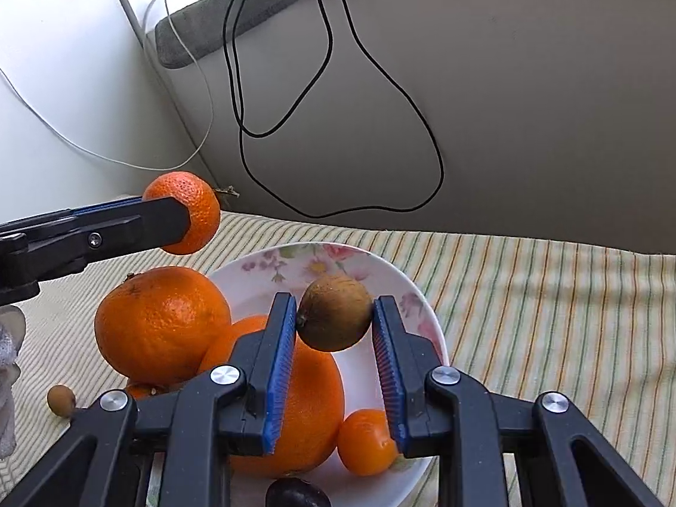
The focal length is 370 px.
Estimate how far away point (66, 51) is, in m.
0.400
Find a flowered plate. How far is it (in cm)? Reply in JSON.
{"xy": [249, 281], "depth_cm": 22.4}
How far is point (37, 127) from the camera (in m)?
0.385
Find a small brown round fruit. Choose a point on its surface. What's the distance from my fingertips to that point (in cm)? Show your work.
Where the fingertips would meet: pixel (332, 313), depth: about 12.9 cm
Small brown round fruit: pixel (335, 305), depth: about 11.4 cm
Forward = object depth - fingertip depth = 11.4 - 12.9 = -1.5 cm
Right of the fingertips: about 0.1 cm
Down from the fingertips: about -0.7 cm
Straight-line distance = sqrt(forward^2 + right^2 + down^2) = sqrt((-1.5)^2 + 0.1^2 + (-0.7)^2) = 1.7 cm
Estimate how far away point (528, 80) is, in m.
0.298
